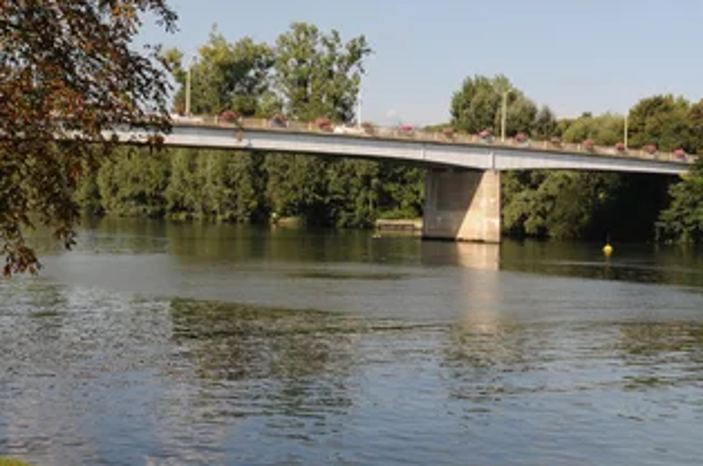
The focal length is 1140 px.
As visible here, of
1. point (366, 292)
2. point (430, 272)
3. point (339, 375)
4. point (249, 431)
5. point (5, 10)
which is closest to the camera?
point (5, 10)

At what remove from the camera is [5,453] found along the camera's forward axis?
20.4 meters

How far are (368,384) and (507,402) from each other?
12.7ft

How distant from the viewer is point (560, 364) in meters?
34.7

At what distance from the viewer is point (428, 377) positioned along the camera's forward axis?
31.2 meters

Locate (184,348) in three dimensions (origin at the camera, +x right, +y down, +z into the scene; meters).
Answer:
(-5.14, 3.56, 35.33)

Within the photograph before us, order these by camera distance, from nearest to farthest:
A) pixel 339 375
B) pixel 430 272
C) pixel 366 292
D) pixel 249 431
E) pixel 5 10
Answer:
1. pixel 5 10
2. pixel 249 431
3. pixel 339 375
4. pixel 366 292
5. pixel 430 272

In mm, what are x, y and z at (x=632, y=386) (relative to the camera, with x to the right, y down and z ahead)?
(7624, 4162, 30907)

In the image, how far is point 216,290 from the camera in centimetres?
5601

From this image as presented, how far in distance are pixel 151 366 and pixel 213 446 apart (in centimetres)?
1035

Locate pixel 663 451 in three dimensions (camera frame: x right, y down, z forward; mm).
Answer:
(6205, 4337, 22615)

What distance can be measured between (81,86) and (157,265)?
2101 inches

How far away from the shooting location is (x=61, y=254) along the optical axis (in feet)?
260

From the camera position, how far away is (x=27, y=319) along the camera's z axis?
42.1 m

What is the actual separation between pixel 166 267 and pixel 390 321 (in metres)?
29.2

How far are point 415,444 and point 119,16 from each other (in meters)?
9.83

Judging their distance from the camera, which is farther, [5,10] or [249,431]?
[249,431]

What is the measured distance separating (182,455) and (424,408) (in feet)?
24.2

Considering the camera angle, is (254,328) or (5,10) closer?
(5,10)

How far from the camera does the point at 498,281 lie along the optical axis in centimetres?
6805

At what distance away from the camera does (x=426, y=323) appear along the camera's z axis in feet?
146

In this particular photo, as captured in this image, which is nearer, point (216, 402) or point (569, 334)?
point (216, 402)

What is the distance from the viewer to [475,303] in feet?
175
